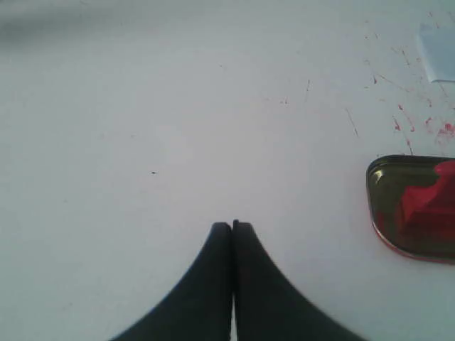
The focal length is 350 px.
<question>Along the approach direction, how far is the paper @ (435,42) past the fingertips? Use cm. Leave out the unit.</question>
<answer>30</answer>
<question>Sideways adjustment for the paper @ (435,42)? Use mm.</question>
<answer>right: 224</answer>
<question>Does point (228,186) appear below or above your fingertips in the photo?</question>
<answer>above</answer>
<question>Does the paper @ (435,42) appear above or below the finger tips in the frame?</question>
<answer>above</answer>
